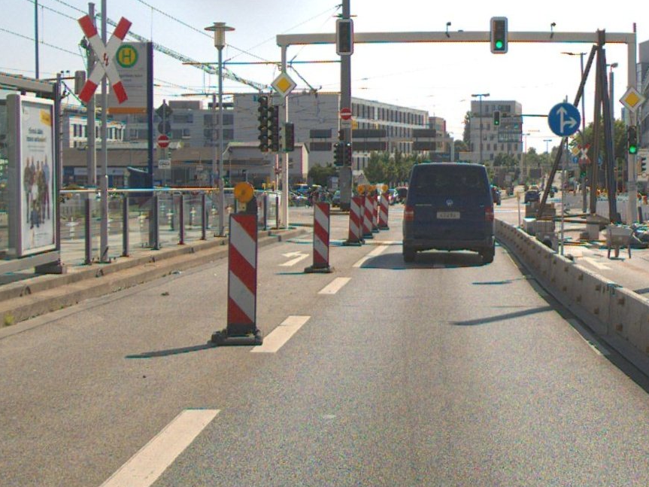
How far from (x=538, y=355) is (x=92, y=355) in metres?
3.96

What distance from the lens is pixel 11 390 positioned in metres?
9.17

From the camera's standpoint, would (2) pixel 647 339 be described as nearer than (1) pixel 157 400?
No

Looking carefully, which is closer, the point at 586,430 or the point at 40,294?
the point at 586,430

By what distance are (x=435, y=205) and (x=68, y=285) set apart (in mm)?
9434

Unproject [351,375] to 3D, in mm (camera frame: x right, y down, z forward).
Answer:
(228, 1015, 9945)

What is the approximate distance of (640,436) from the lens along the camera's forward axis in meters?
7.27

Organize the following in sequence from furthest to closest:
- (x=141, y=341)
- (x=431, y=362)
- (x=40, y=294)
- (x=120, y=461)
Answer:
1. (x=40, y=294)
2. (x=141, y=341)
3. (x=431, y=362)
4. (x=120, y=461)

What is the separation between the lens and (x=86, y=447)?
7.22 metres

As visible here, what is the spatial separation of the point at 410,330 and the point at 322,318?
141 centimetres

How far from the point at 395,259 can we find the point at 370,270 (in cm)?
364

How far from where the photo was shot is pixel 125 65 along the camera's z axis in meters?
22.6

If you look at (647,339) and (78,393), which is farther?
(647,339)

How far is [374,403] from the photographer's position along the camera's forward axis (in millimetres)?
8533

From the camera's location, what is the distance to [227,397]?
28.9 feet

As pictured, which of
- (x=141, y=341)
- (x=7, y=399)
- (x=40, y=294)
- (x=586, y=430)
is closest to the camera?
(x=586, y=430)

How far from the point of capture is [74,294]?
50.7 ft

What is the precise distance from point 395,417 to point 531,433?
0.94m

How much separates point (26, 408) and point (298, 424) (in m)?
1.91

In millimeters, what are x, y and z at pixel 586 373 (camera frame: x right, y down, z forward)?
(2154, 1024, 9878)

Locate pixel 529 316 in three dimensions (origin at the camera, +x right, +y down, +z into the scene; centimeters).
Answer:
(239, 82, 1407)

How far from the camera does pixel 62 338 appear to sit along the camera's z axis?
40.1 ft

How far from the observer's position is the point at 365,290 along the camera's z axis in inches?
700
